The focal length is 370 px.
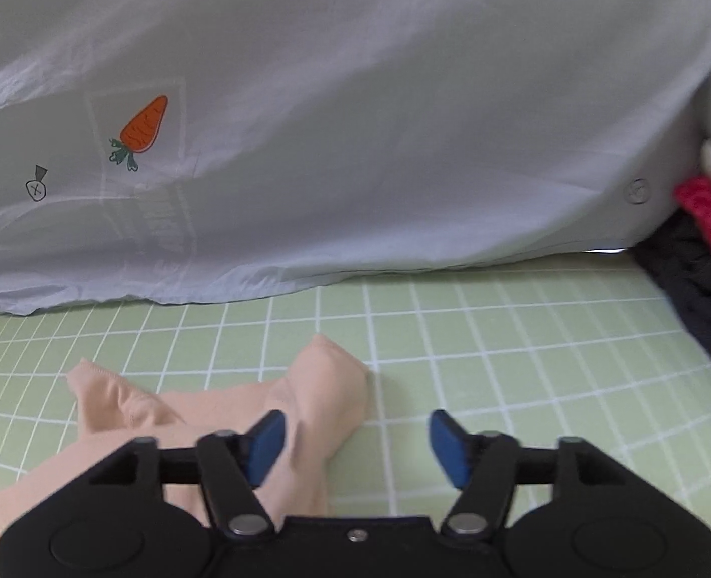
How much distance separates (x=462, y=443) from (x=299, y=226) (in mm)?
227

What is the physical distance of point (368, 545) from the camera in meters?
0.05

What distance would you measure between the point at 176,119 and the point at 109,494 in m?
0.25

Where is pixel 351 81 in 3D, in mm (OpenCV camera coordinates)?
(-3, -132, 211)

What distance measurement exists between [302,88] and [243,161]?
0.222ft

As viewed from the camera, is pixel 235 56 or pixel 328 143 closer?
pixel 235 56

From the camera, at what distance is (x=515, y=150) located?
0.24m

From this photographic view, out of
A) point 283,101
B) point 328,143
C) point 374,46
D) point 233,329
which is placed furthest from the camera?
point 233,329

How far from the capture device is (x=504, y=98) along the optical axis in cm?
21.6

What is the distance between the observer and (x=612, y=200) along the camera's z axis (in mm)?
265

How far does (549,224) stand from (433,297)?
11.5cm

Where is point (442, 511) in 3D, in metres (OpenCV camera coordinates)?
(0.044, 0.111, 0.161)

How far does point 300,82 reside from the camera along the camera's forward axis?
21.1 centimetres

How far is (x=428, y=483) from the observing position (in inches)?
6.85

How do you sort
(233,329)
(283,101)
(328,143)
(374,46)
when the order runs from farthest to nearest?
(233,329)
(328,143)
(283,101)
(374,46)

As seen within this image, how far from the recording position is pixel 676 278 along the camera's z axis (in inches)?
10.79

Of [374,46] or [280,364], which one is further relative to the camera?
[280,364]

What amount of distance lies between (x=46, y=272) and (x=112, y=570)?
1.339ft

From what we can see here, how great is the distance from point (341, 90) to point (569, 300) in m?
0.25

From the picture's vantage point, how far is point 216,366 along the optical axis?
0.798ft

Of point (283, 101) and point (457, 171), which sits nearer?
point (283, 101)

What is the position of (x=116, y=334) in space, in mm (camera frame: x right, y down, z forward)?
(-205, 34, 271)

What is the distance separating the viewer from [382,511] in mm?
163
